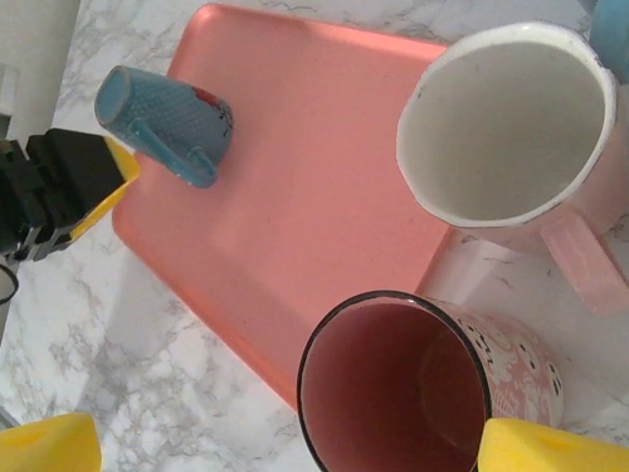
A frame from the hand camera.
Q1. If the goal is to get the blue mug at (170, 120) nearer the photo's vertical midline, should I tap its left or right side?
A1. left

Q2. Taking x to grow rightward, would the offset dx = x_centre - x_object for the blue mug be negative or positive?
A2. positive

